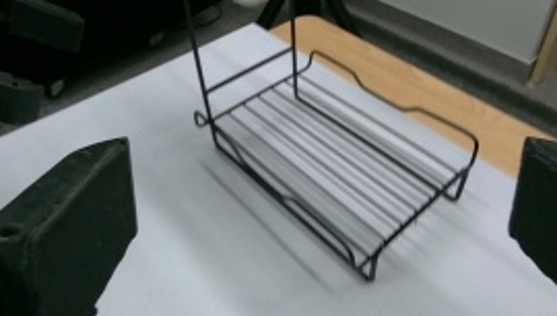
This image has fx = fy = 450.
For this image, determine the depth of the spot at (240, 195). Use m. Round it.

0.39 metres

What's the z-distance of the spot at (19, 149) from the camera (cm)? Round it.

45 centimetres

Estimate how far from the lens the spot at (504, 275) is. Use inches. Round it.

13 inches

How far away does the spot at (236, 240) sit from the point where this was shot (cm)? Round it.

36 centimetres

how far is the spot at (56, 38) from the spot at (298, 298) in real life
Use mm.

236 millimetres

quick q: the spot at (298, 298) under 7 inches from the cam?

no

